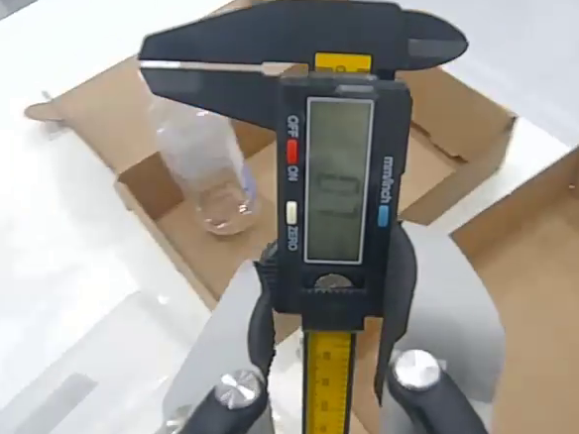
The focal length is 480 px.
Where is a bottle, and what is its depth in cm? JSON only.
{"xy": [196, 143], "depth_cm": 36.7}
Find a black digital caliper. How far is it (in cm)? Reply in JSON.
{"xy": [337, 121], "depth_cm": 10.4}
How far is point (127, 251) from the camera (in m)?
0.48
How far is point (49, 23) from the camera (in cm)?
72.2
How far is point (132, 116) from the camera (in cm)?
54.3
